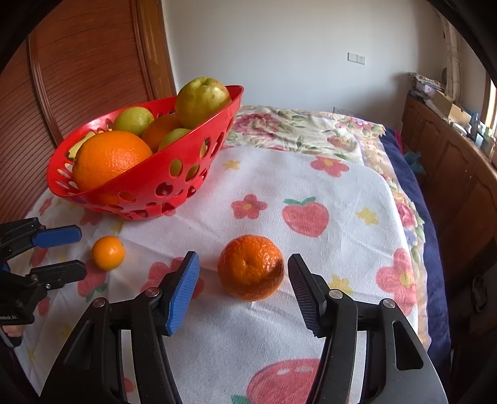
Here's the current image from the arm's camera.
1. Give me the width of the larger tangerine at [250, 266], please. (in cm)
The larger tangerine at [250, 266] is approximately 4.4 cm in width.
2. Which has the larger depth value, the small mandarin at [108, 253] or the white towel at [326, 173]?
Between the small mandarin at [108, 253] and the white towel at [326, 173], the greater distance from the camera belongs to the white towel.
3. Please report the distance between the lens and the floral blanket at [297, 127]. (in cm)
Measured from the camera, the floral blanket at [297, 127] is 92.4 cm away.
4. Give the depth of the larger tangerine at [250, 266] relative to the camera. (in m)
In this image, the depth of the larger tangerine at [250, 266] is roughly 0.111 m.
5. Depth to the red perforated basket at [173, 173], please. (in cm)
Along the camera's viewing axis, the red perforated basket at [173, 173] is 13.0 cm out.
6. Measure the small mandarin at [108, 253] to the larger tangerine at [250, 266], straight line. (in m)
The distance of the small mandarin at [108, 253] from the larger tangerine at [250, 266] is about 0.129 m.
